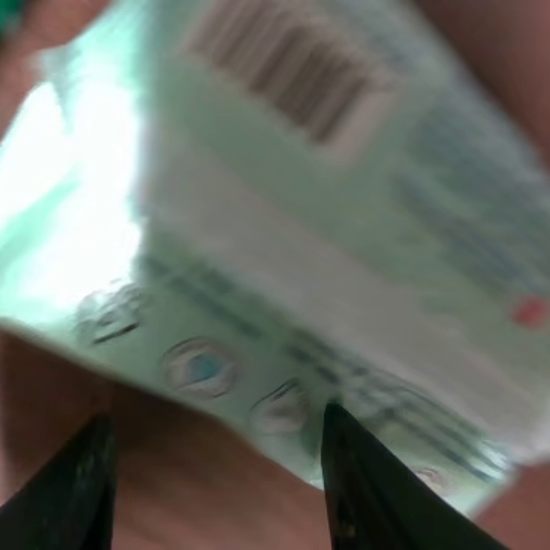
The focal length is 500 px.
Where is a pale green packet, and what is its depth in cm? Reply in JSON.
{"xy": [353, 191], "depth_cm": 10.1}
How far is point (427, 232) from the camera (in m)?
0.108
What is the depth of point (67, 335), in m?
0.091
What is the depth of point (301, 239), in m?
0.099
